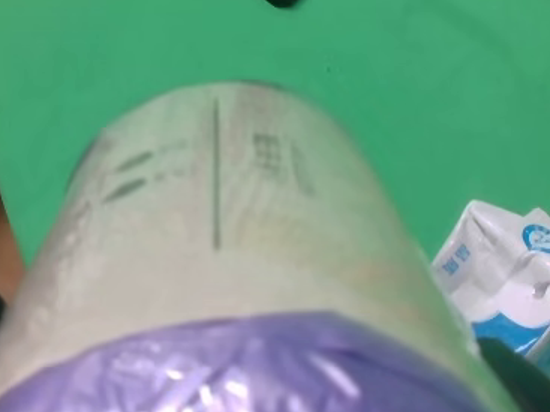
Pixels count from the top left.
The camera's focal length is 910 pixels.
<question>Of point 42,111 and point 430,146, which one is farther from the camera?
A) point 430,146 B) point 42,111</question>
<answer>B)</answer>
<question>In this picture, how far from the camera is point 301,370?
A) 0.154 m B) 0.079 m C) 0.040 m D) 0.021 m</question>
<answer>B)</answer>
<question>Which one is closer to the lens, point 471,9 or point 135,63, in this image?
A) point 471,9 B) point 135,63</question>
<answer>A)</answer>
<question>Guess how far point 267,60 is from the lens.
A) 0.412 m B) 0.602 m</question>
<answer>A)</answer>
